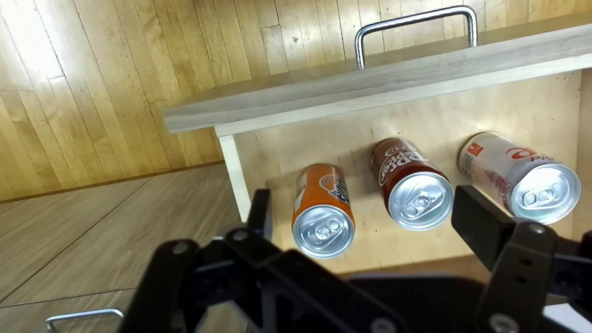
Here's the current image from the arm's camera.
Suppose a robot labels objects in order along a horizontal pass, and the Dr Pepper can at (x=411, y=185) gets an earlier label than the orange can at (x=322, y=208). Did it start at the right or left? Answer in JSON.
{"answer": "right"}

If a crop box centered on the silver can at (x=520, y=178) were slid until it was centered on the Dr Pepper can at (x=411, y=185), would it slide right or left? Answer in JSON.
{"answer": "left"}

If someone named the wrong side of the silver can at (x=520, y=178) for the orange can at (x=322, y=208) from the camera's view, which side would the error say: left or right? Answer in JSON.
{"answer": "right"}

